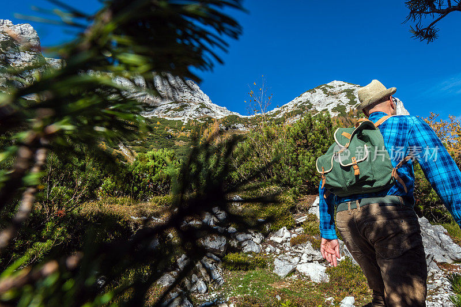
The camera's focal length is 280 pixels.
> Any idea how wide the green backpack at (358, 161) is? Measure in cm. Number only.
43
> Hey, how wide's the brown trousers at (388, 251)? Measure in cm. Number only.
37
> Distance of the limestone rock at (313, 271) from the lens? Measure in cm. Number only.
401
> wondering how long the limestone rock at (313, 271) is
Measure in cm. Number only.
50
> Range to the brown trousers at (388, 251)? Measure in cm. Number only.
151
